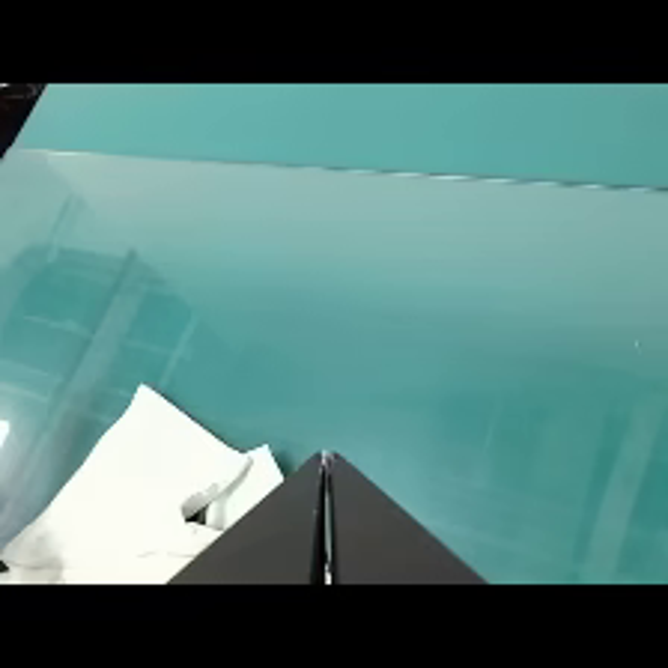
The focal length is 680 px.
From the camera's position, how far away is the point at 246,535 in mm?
120

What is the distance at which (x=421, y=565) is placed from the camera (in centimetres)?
10.8

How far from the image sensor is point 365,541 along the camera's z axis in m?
0.117

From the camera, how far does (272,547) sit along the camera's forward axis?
0.378 ft

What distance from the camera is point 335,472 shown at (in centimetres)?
15.4

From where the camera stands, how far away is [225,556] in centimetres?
11.2

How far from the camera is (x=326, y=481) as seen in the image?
14.8cm
